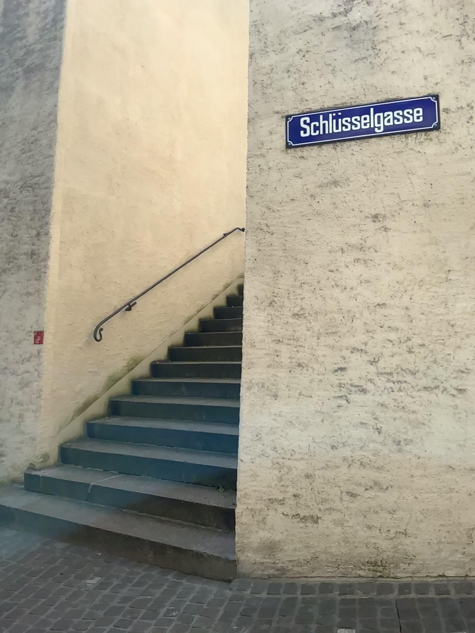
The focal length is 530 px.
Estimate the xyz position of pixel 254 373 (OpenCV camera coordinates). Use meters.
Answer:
(0.10, 0.35, 3.18)

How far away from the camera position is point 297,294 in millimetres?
3176

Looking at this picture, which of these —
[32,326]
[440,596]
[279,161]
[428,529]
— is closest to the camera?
[440,596]

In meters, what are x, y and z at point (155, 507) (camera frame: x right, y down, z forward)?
(-0.61, 1.42, 3.91)

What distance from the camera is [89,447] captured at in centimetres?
481

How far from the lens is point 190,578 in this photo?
10.4ft

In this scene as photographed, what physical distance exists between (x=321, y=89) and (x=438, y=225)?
112 cm

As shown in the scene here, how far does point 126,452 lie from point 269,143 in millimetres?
2907

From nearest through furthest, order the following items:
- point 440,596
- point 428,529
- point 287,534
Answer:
point 440,596 → point 428,529 → point 287,534

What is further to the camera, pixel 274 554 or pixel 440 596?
pixel 274 554

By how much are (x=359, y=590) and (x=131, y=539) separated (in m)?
1.66

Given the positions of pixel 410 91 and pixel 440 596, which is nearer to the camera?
pixel 440 596

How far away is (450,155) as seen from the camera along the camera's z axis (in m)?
3.01

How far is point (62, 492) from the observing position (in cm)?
435

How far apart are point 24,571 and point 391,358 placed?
2.67 metres

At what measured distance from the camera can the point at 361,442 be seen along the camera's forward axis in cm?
299

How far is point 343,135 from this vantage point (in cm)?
319

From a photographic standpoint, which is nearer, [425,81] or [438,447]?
[438,447]

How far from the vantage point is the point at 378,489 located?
2936mm

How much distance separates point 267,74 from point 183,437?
3042 millimetres

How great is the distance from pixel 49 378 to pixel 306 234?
296 centimetres

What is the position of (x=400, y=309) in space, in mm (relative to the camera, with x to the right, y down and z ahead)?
(922, -32, 3002)

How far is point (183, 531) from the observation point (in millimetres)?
3506
